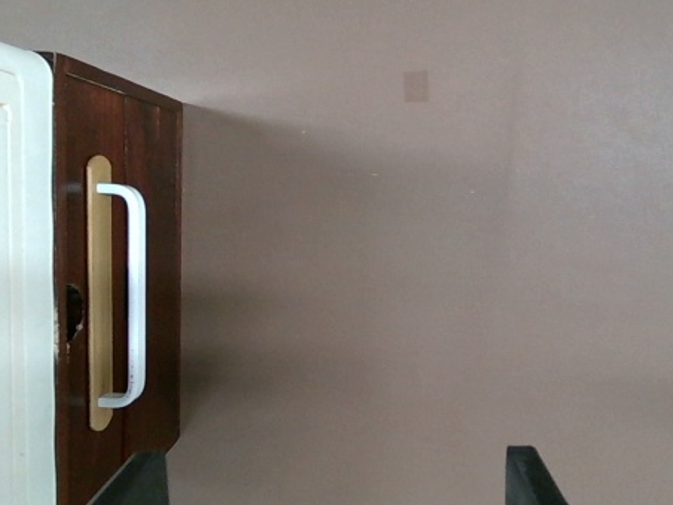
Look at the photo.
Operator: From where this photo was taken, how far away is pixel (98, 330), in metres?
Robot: Around 0.442 metres.
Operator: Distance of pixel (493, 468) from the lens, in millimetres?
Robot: Around 583 millimetres.
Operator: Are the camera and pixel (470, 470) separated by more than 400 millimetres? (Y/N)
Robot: Y.
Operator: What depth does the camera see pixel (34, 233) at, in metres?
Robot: Around 0.374 metres.
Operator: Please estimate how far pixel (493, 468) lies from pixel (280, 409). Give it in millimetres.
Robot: Around 229 millimetres.
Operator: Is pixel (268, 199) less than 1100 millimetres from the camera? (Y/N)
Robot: Y.
